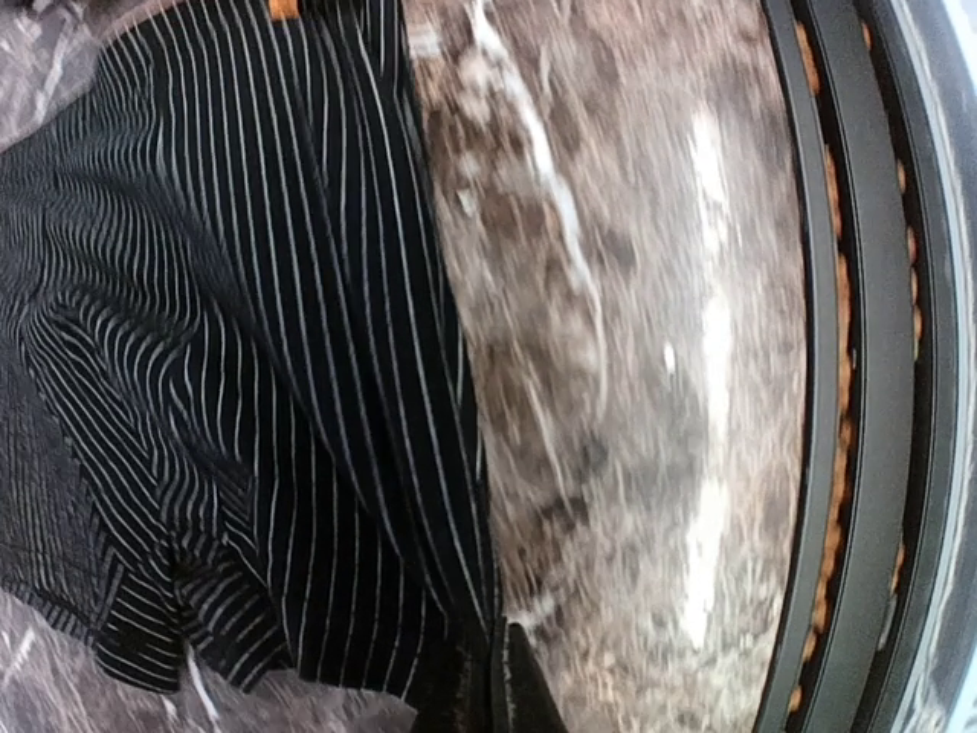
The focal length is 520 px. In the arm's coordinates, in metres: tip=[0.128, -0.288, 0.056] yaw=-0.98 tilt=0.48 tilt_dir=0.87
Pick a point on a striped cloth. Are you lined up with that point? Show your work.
Striped cloth: at (241, 464)
Where the gripper would land: (511, 569)
Gap right in the picture ≈ -0.082 m
Gap up in the picture ≈ 0.029 m
Picture right, in the arm's axes = (cos(yaw), sin(yaw)) = (cos(-0.98), sin(-0.98)) = (0.557, -0.830)
Picture up, in the arm's axes = (-sin(yaw), cos(yaw)) = (0.830, 0.557)
Move = gap right × picture right + gap up × picture up = -0.082 × (0.557, -0.830) + 0.029 × (0.830, 0.557) = (-0.022, 0.084) m
Target = tip + move = (0.128, -0.288) + (-0.022, 0.084) = (0.106, -0.204) m
Distance to move = √((-0.022)² + 0.084²) = 0.087 m
Lined up (within 0.02 m)? 0.087 ≥ 0.02, so no
